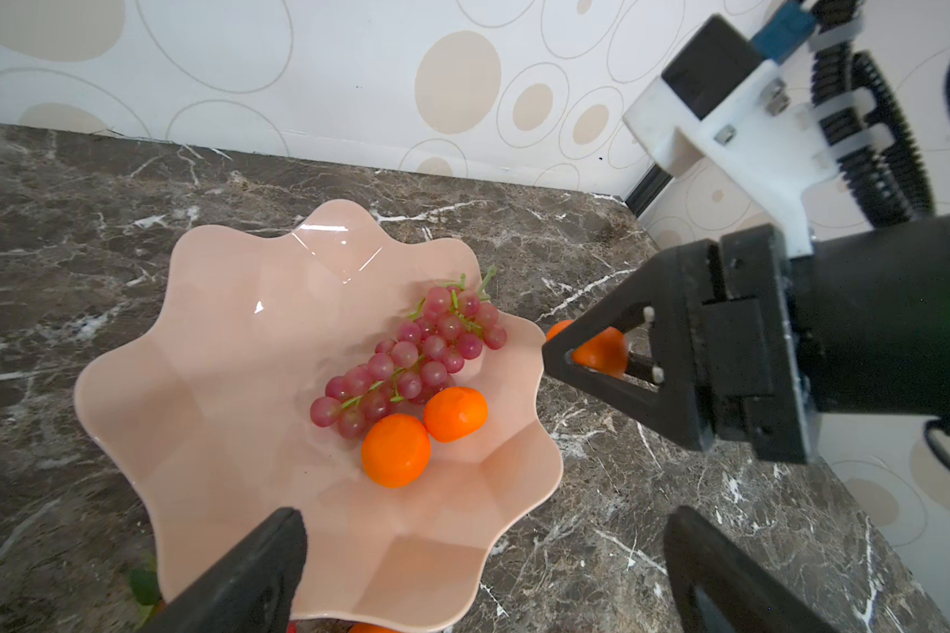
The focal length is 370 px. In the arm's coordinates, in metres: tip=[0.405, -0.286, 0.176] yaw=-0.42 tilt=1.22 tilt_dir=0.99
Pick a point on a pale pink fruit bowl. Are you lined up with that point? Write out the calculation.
Pale pink fruit bowl: at (280, 311)
Where the gripper would land if lowered vertically: (380, 594)
Error right in the picture ≈ -0.091 m
Error up in the picture ≈ 0.151 m
Picture right, in the arm's axes = (cos(yaw), sin(yaw)) = (cos(-0.42), sin(-0.42)) = (0.913, -0.408)
Picture up, in the arm's axes = (-sin(yaw), cos(yaw)) = (0.408, 0.913)
Move = error right · picture right + error up · picture up = -0.091 · (0.913, -0.408) + 0.151 · (0.408, 0.913) = (-0.021, 0.175) m
Target = tip + move = (0.405, -0.286) + (-0.021, 0.175) = (0.384, -0.111) m
Distance to move = √((-0.021)² + 0.175²) = 0.176 m
Lined up (within 0.02 m)? 0.176 ≥ 0.02, so no
